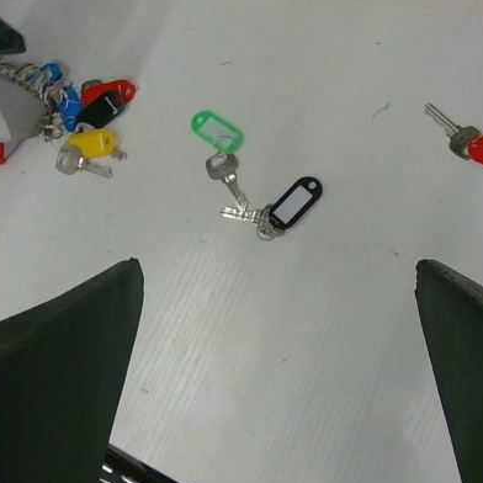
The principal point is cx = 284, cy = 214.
Prompt: Report the 3D vector pointing from the gripper's fingertips to the black-tagged key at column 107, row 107. Axes: x right, y down, z forward. Units: m.
Response: (-0.147, -0.107, 0.254)

